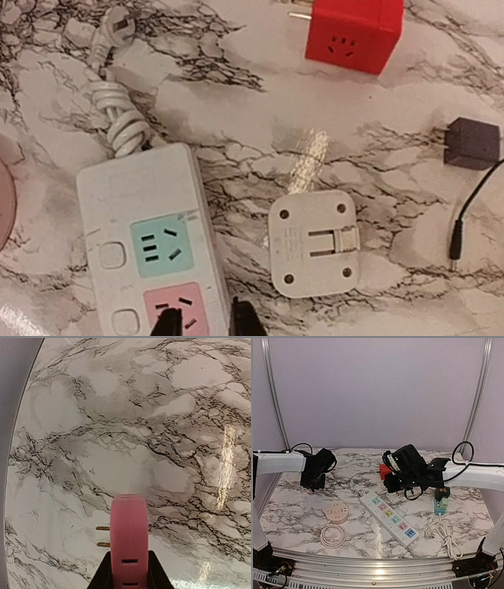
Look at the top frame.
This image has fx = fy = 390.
- how far is the red cube socket at (354, 10) away from the gripper tips
Answer in centimetres.
- Approximately 20.3 centimetres
- how far from the white power strip at (155, 276) are the gripper tips right now
Answer in centimetres.
- Approximately 13.1 centimetres
- Robot, is the white adapter at (312, 243) under 30 centimetres from your finger tips?
- Yes
- Quick one: lateral offset from the jaws to the grey adapter at (471, 143) in centimetres?
- 18.0 centimetres right
- How much further along its pointing direction must the tool tip go to reach the level of the grey adapter at (471, 143) in centimetres?
- Approximately 12.4 centimetres
